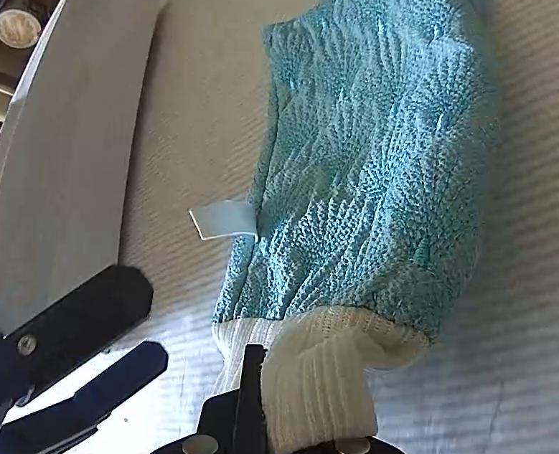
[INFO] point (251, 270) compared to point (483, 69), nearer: point (483, 69)
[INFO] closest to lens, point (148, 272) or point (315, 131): point (315, 131)
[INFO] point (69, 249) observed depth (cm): 28.1
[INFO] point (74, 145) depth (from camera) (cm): 30.7
